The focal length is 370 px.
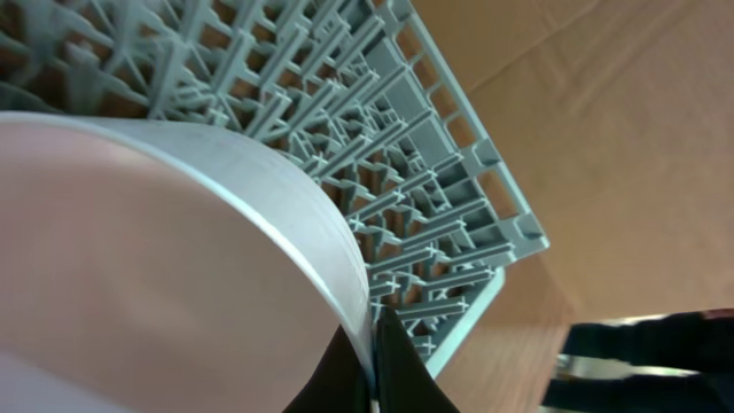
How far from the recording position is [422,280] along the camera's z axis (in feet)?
1.296

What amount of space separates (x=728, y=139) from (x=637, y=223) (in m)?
0.134

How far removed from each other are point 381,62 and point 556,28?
0.714ft

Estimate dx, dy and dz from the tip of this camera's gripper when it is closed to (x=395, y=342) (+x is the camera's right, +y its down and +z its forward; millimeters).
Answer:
(6, -7, -21)

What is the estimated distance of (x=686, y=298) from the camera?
49.3 centimetres

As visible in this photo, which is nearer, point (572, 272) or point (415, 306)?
point (415, 306)

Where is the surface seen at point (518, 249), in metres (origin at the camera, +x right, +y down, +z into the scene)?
(0.180, 0.052, 0.429)

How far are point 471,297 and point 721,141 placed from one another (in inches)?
12.48

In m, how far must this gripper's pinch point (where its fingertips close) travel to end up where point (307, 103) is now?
0.274

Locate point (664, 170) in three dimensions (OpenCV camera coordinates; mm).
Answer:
(360, -41, 441)

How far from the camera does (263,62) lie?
0.363m

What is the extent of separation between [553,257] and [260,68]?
1.644ft

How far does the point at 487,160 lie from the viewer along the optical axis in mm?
419

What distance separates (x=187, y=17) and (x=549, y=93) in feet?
1.400

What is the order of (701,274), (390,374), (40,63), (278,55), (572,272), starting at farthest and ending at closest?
(572,272)
(701,274)
(278,55)
(40,63)
(390,374)

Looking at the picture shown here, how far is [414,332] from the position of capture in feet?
1.254

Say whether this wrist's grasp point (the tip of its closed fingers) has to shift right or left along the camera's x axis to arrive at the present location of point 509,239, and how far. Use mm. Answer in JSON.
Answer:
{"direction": "right", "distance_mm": 169}

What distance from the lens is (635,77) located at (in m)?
0.420

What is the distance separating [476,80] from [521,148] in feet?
0.383

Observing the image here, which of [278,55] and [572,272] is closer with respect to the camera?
[278,55]

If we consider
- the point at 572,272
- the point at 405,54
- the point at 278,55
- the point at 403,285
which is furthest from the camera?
the point at 572,272

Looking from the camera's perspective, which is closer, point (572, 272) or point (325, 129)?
point (325, 129)

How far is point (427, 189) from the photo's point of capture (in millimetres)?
458

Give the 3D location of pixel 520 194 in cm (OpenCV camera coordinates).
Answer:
(17.4, -1.1, 41.2)

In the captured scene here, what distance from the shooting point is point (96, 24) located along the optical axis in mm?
281

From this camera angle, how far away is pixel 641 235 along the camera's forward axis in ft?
1.606

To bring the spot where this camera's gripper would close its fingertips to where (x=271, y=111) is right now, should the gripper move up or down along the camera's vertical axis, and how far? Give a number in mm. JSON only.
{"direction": "up", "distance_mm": 106}
